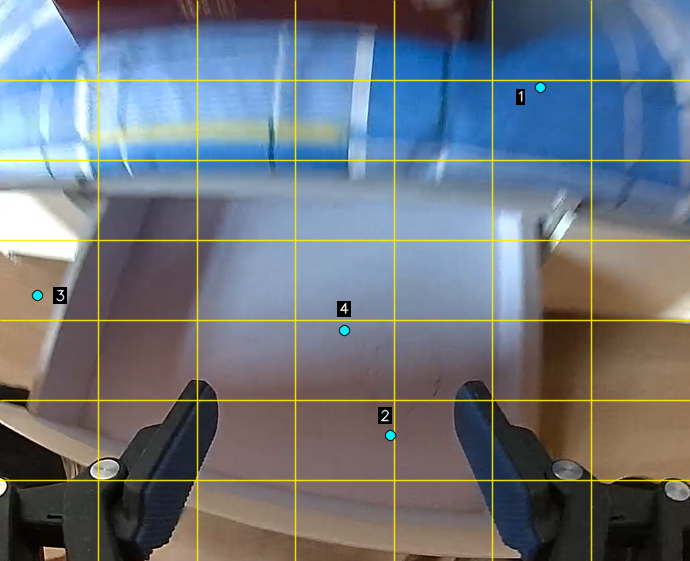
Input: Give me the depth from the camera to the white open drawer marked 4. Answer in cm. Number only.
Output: 38.1
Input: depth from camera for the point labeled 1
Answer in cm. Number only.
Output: 15.6
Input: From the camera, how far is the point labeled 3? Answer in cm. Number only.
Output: 62.6
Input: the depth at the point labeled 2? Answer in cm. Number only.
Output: 34.1
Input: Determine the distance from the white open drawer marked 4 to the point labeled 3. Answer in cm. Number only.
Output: 63.2
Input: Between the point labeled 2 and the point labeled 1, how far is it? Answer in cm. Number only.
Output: 29.2
